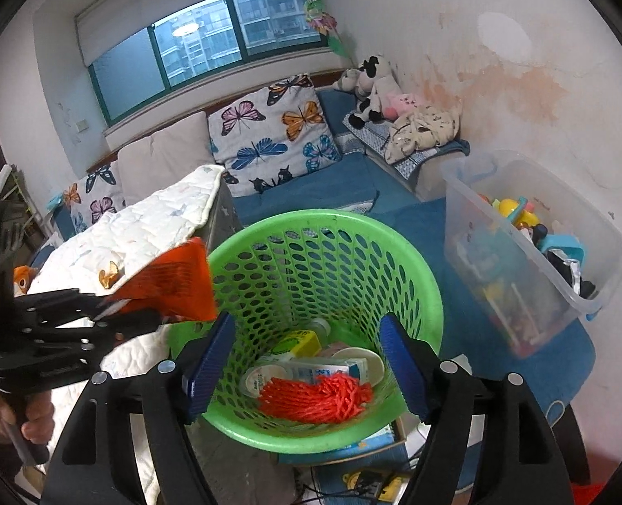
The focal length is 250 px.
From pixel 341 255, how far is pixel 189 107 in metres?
1.90

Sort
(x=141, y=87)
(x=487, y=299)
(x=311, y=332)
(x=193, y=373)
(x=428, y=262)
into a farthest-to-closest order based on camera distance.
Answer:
1. (x=141, y=87)
2. (x=428, y=262)
3. (x=487, y=299)
4. (x=311, y=332)
5. (x=193, y=373)

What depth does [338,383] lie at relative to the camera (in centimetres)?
22.9

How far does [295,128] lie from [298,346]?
99.8cm

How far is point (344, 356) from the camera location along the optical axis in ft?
1.09

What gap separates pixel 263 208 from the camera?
98.9cm

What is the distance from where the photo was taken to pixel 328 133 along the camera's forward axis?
3.702 feet

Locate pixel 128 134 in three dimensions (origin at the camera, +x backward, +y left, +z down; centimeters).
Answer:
(-150.6, 150.8, -97.7)

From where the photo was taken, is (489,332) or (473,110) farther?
(473,110)

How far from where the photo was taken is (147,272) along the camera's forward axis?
5.91 inches

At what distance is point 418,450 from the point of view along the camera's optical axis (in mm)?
303

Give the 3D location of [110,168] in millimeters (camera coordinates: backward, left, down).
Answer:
(-999, 1099, -459)

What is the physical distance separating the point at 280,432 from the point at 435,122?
91.5cm

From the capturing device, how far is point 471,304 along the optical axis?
0.47 meters

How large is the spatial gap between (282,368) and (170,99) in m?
2.04

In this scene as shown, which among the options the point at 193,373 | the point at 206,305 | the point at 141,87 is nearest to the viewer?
the point at 193,373

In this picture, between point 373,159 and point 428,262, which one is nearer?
point 428,262

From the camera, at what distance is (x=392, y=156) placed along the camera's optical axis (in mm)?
801

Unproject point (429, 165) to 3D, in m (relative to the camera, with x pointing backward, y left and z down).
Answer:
(-0.708, -0.379, -0.278)

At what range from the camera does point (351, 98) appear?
111.7 centimetres

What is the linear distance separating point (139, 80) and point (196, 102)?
2.179 feet

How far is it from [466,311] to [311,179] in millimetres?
843

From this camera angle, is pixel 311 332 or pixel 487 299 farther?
pixel 487 299
